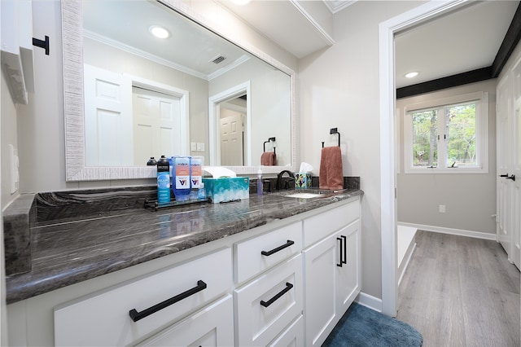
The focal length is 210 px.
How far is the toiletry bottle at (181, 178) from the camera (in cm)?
107.2
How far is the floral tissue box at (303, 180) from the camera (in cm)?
186.3
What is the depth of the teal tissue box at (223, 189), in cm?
118.1
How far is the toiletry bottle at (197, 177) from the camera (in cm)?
113.2
